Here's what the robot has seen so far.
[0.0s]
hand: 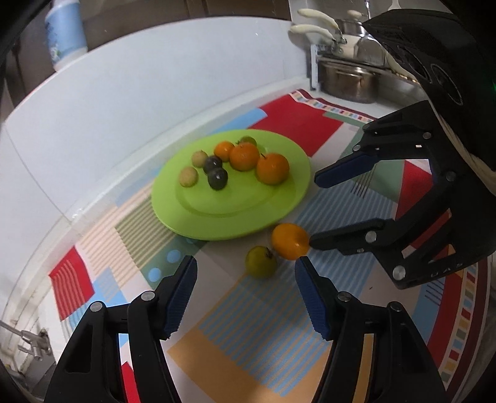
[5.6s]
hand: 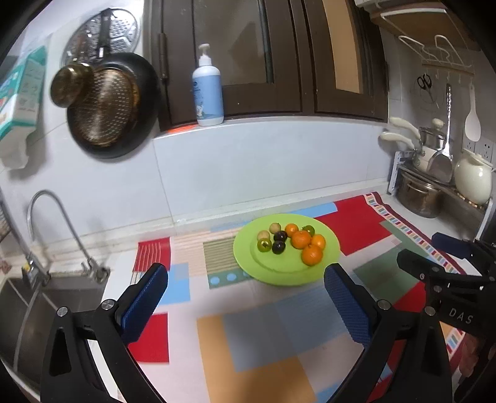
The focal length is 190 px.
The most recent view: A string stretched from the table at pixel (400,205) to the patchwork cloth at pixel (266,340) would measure 23.8 in.
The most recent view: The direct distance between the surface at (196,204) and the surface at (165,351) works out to 12.4 in.
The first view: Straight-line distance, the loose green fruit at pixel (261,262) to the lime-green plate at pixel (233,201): 3.8 in.
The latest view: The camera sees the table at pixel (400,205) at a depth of 19.5 in.
